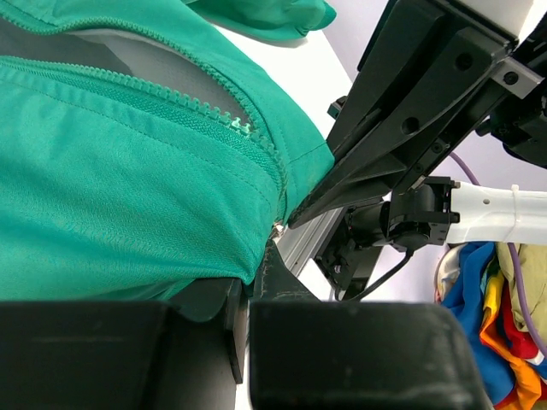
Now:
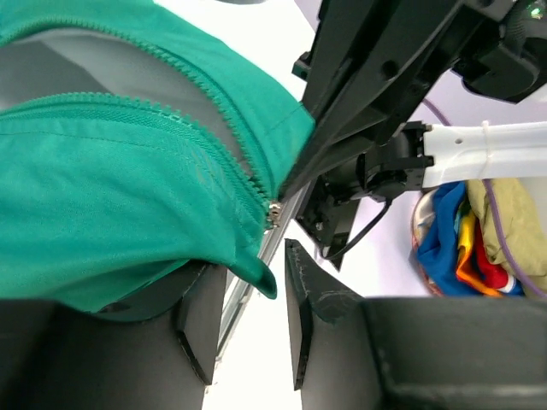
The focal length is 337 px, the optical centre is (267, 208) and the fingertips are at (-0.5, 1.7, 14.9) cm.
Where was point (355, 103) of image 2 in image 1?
[374, 150]
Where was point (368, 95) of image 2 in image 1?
[388, 144]
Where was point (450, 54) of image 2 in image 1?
[476, 120]
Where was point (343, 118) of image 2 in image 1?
[360, 161]
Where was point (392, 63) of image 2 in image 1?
[415, 120]
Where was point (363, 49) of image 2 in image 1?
[391, 103]
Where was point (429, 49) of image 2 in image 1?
[453, 112]
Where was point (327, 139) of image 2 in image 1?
[343, 178]
